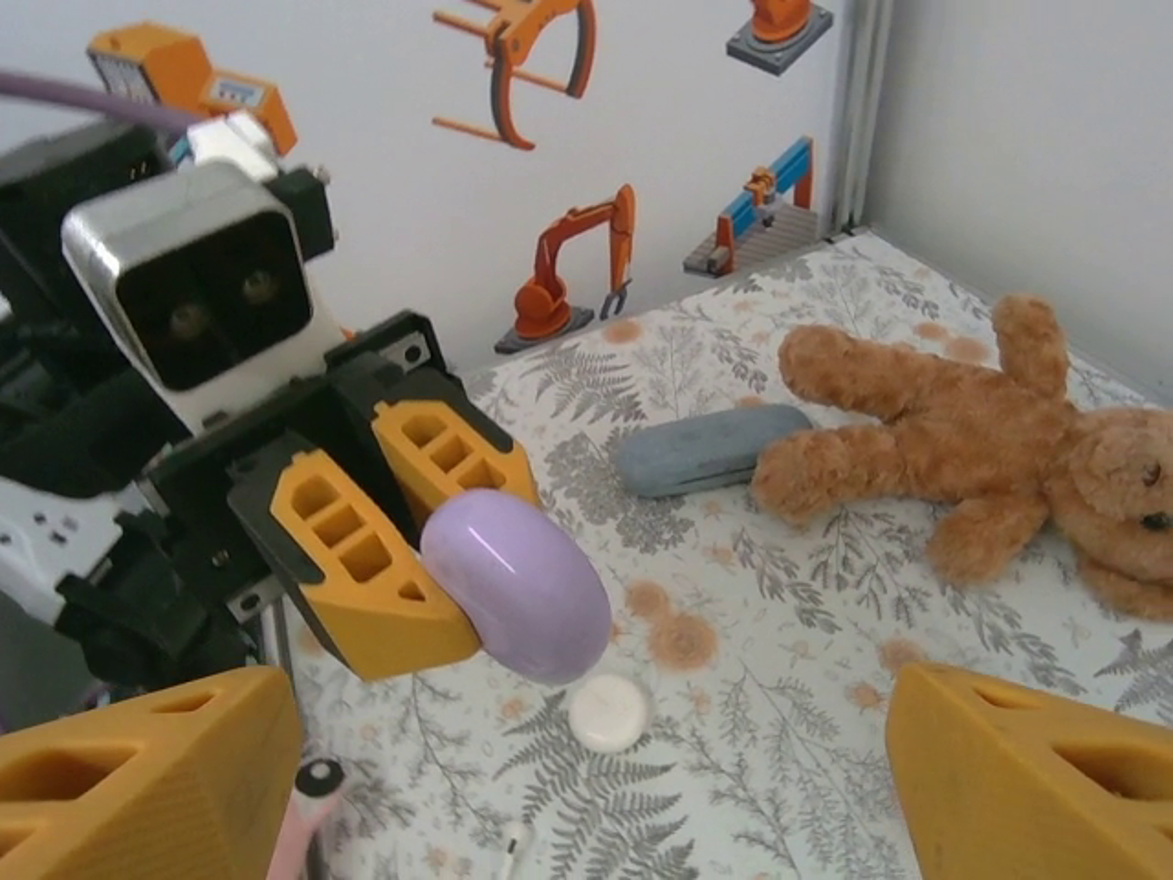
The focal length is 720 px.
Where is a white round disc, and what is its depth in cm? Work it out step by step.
Position in the image: (607, 712)
Edges: (608, 673), (608, 752)
Apparent span = 752 − 673 = 79 px
Real span ≈ 4.9 cm
Distance from the camera = focal length × real span / apparent span = 720 × 4.9 / 79 = 44.7 cm
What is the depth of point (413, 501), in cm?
20.2
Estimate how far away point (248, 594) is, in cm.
21.7
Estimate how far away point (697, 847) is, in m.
0.402
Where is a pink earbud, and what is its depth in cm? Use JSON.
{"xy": [308, 807], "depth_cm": 39.9}
